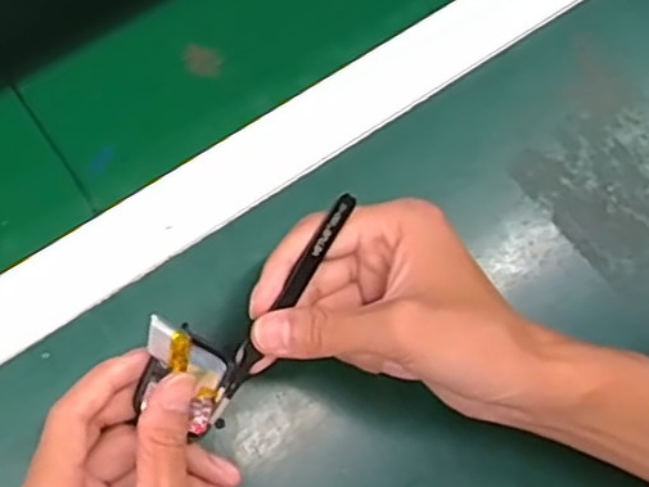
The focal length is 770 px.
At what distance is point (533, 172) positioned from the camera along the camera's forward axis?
0.463 meters

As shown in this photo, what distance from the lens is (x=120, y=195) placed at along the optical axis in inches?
16.32

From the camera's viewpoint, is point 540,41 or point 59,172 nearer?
point 59,172

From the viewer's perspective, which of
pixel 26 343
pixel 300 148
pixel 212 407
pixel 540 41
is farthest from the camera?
pixel 540 41

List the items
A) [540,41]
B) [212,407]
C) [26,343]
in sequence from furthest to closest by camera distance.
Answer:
[540,41]
[26,343]
[212,407]

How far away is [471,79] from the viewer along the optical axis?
0.467 metres

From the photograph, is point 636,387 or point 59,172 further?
point 59,172

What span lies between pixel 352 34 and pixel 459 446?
0.251 m

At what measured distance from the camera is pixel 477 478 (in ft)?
1.320

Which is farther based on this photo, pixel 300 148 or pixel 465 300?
pixel 300 148

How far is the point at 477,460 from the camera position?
0.405m

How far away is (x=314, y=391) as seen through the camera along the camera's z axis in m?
0.399

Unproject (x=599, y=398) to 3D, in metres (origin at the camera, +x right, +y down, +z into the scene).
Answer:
(0.114, 0.066, 0.350)

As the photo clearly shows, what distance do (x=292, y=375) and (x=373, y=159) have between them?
130 millimetres

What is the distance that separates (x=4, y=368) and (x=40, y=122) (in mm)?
142

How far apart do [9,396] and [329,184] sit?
0.672ft

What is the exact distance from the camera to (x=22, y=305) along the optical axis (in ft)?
1.246

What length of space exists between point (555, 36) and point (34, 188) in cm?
31.7

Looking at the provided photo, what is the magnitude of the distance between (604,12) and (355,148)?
18.6 centimetres

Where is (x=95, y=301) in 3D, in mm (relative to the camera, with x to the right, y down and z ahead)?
(-120, 30, 387)

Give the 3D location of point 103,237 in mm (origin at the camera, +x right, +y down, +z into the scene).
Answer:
(-119, -4, 400)

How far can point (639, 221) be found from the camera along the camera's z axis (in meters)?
0.466

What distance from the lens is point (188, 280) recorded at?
0.404 m
